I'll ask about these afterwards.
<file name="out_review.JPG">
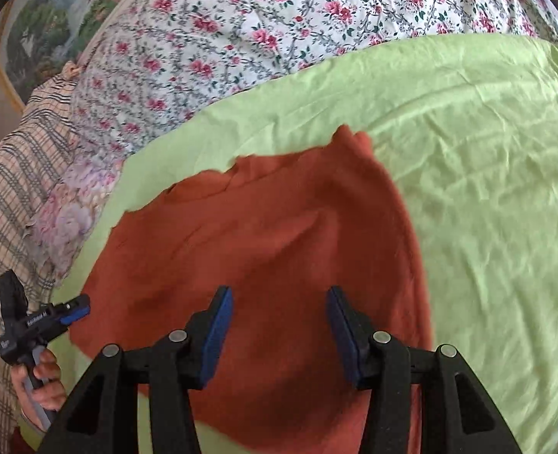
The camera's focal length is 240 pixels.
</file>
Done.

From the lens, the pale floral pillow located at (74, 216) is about five hundred twenty-three millimetres away.
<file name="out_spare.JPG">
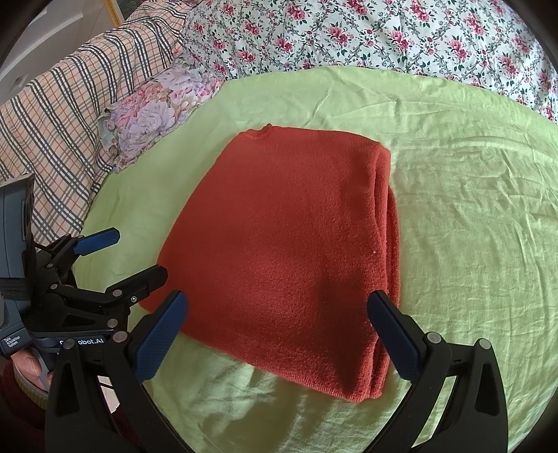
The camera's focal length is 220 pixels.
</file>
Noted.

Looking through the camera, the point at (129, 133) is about five hundred four millimetres away.
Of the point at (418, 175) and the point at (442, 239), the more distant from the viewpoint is the point at (418, 175).
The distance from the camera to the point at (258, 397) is one hundred forty millimetres.
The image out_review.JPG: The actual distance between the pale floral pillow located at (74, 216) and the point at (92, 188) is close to one hundred four millimetres.
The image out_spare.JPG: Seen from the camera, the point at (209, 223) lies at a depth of two hundred twenty-one millimetres.
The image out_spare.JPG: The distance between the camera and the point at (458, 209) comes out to one hundred seventy-one millimetres.
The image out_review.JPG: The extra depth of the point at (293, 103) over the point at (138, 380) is two hundred seventy-four millimetres.
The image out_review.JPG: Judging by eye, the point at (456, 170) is one hundred fifty-three millimetres from the camera.
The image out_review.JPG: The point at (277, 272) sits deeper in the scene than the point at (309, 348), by forty-three millimetres.
